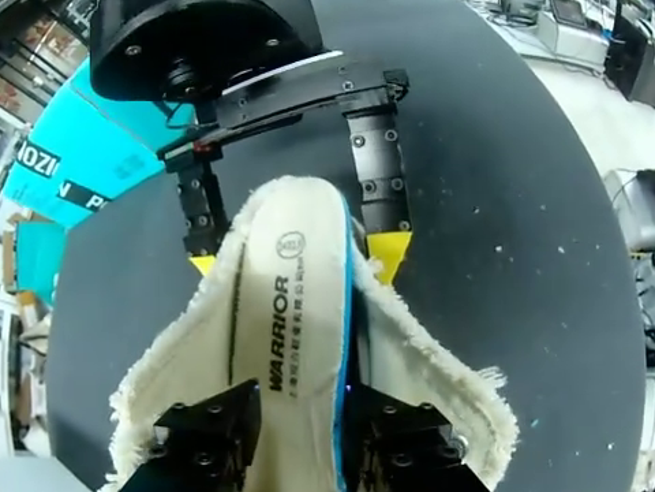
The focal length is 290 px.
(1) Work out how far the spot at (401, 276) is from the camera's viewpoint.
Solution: About 157 mm.
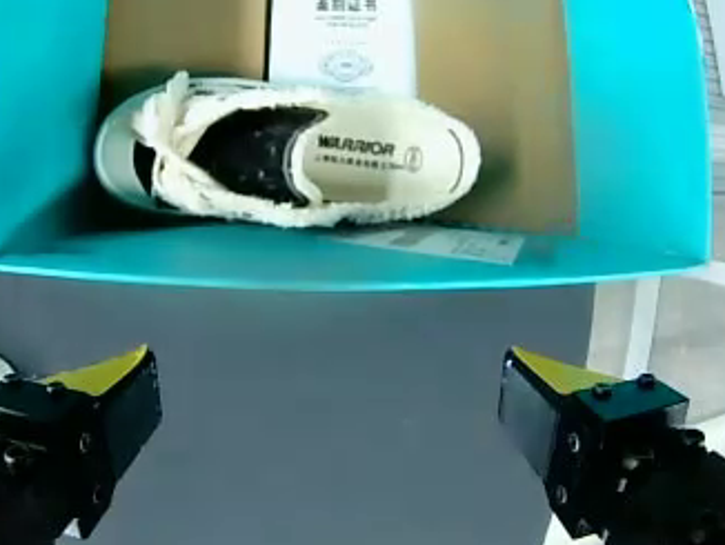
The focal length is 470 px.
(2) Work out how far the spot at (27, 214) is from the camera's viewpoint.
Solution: About 231 mm.
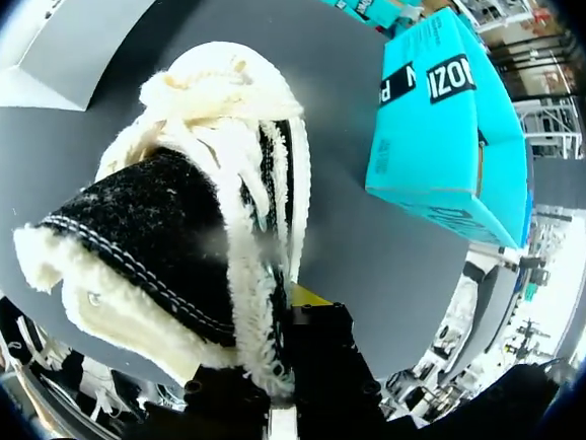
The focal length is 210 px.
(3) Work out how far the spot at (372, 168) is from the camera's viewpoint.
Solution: About 258 mm.
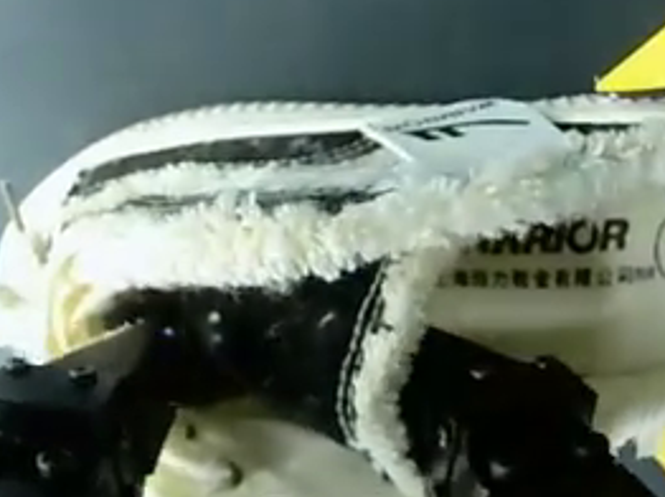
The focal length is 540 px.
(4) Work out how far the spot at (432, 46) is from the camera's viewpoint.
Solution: About 150 mm.
